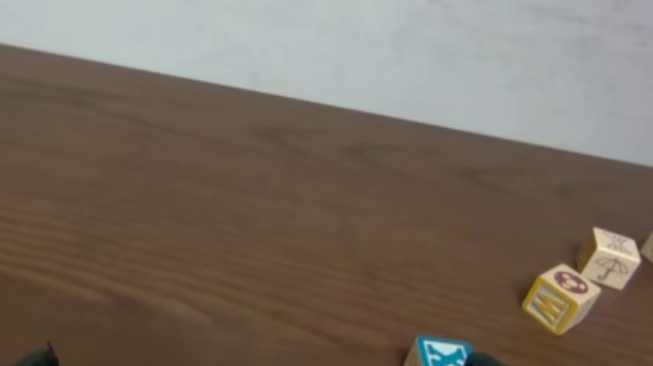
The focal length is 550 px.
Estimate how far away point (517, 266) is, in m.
0.41
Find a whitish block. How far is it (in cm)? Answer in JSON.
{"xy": [610, 261], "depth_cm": 39.3}
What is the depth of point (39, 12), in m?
0.60
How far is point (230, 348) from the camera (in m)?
0.31
